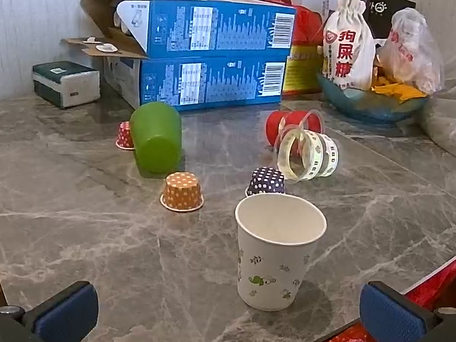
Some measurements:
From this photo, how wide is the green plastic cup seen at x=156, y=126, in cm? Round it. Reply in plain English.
Width-wise, the green plastic cup seen at x=156, y=126 comes in at 6 cm.
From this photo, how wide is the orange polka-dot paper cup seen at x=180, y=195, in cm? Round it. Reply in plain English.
Width-wise, the orange polka-dot paper cup seen at x=180, y=195 comes in at 4 cm.
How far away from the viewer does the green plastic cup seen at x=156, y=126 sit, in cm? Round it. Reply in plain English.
The range from the camera to the green plastic cup seen at x=156, y=126 is 50 cm.
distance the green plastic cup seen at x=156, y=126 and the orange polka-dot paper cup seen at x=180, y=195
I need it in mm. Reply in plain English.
A string stretched from the green plastic cup seen at x=156, y=126 to the orange polka-dot paper cup seen at x=180, y=195 would measure 113 mm.
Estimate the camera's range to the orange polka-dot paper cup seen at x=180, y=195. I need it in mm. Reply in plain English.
The range from the camera to the orange polka-dot paper cup seen at x=180, y=195 is 441 mm.
